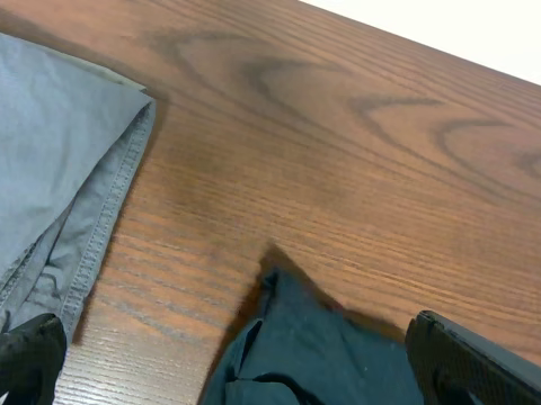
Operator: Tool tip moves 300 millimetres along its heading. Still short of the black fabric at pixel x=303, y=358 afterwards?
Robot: No.
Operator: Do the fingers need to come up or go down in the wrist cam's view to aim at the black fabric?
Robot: Down.
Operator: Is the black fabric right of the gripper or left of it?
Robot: Right.
